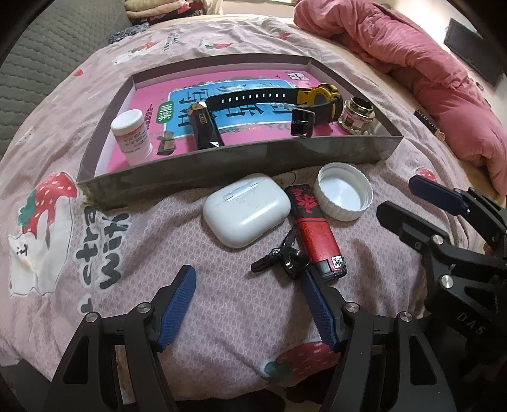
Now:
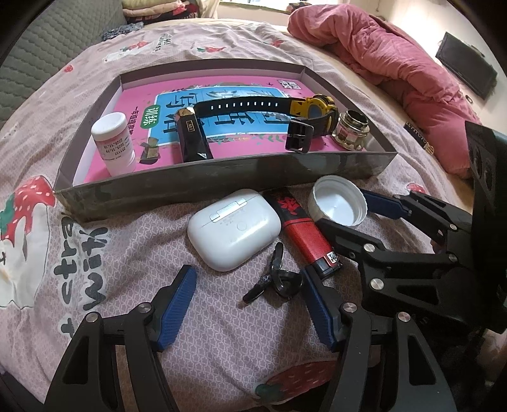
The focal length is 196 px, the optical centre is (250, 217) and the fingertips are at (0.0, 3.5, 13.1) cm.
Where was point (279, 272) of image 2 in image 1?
[290, 250]
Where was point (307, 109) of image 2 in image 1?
[313, 98]
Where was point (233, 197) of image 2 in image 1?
[245, 180]
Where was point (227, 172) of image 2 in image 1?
[239, 158]
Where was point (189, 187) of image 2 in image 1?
[204, 173]
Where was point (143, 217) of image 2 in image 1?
[161, 202]
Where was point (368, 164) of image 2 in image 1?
[374, 148]
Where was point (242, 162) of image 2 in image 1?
[252, 147]
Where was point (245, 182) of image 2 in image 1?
[255, 167]
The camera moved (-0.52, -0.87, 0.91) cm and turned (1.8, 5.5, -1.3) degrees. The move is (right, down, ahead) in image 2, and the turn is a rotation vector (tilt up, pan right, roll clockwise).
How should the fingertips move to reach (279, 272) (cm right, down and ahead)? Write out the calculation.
Same point in image 1: (290, 250)
Lens distortion: too large to triangulate
Depth ≈ 11.0 cm
Right of the camera = (x - centre x) * depth / focal length = (279 - 250) * 11.0 / 196 = 1.6 cm
Down from the camera = (y - centre y) * depth / focal length = (272 - 217) * 11.0 / 196 = 3.1 cm
From the fingertips = (right, down, depth) - fingertips = (1.6, 3.1, 11.0) - (0.0, 3.5, 13.1) = (1.6, -0.4, -2.1) cm
Between the fingers? yes
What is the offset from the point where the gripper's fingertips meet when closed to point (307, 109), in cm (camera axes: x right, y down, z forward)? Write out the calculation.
Same point in image 1: (313, 98)
Lens distortion: too large to triangulate
Depth ≈ 17.5 cm
Right of the camera ≈ 6.0 cm
Down from the camera ≈ -11.2 cm
From the fingertips = (right, down, depth) - fingertips = (6.0, -11.2, 17.5) - (0.0, 3.5, 13.1) = (6.0, -14.7, 4.4) cm
Between the fingers? no
